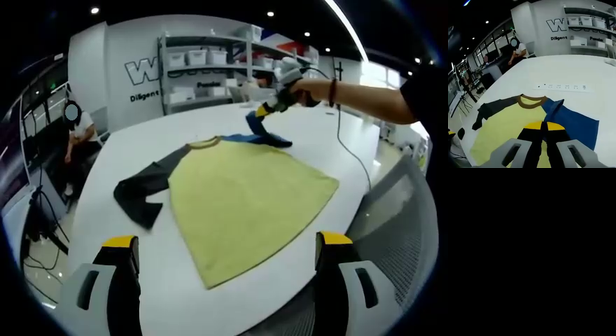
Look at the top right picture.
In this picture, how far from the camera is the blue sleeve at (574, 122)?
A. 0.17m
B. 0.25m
A
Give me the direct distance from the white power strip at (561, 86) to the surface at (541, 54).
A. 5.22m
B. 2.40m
B
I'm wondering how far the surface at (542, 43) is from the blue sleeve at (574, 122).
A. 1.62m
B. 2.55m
B
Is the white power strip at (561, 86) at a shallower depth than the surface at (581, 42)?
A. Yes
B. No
A
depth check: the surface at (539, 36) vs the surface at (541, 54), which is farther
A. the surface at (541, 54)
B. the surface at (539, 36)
A
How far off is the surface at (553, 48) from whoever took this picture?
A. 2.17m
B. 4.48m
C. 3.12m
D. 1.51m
A
